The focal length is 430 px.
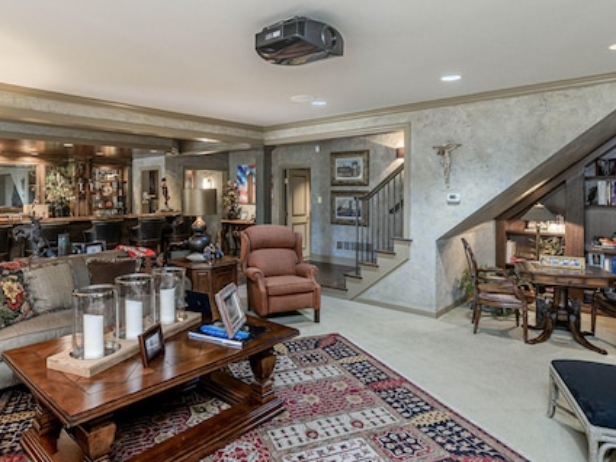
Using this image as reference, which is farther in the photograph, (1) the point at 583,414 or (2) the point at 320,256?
(2) the point at 320,256

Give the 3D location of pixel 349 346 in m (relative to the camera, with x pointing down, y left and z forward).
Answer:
(1.06, -0.37, 4.00)

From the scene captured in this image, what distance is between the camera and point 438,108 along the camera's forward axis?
4.90 m

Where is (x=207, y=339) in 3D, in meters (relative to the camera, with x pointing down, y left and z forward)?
(0.65, 0.61, 2.54)

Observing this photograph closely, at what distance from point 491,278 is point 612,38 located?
271cm

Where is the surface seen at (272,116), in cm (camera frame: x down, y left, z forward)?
(-154, 50, 573)

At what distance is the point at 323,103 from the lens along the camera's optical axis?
16.1ft

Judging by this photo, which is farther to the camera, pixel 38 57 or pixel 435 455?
pixel 38 57

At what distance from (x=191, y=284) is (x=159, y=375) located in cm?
258

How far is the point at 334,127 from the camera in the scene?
575 cm

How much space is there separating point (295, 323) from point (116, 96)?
3.09 meters

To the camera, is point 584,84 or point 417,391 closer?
point 417,391

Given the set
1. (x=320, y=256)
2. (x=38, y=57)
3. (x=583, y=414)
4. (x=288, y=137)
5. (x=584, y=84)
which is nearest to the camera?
(x=583, y=414)

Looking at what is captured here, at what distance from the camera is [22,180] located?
28.1 ft

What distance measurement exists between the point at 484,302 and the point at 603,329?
4.61 feet

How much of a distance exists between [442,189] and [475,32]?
2.33m

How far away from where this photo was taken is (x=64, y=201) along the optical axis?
29.4ft

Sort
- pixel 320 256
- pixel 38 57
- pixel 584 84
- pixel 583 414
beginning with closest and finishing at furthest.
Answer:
pixel 583 414 → pixel 38 57 → pixel 584 84 → pixel 320 256

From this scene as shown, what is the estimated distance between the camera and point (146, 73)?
3.52 m

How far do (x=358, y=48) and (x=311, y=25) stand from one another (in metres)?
0.76

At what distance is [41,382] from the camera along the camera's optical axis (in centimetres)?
191

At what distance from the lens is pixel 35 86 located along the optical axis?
3.85 metres

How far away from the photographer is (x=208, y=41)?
2.82 m
